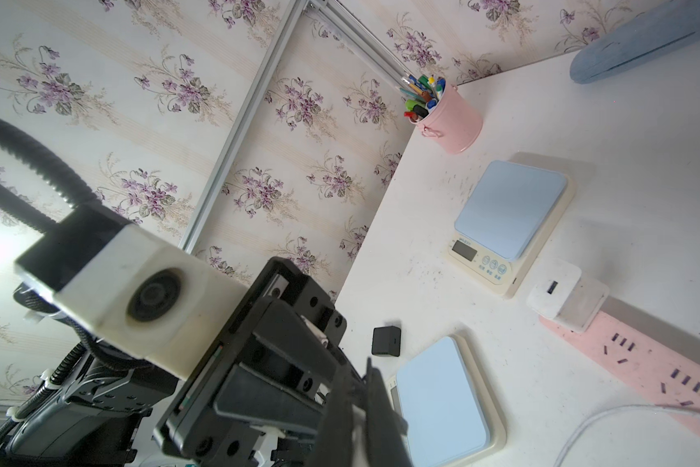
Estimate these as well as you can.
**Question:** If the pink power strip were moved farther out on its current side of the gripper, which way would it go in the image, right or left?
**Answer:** Right.

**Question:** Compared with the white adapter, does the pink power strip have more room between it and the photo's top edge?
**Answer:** Yes.

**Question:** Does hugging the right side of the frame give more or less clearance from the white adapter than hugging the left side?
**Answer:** Less.

